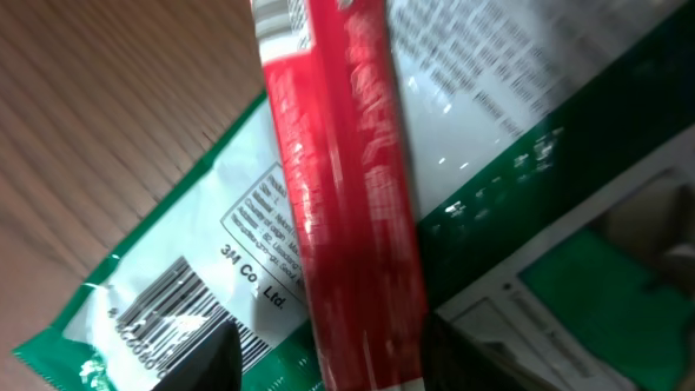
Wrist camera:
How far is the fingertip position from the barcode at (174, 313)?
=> 0.044 meters
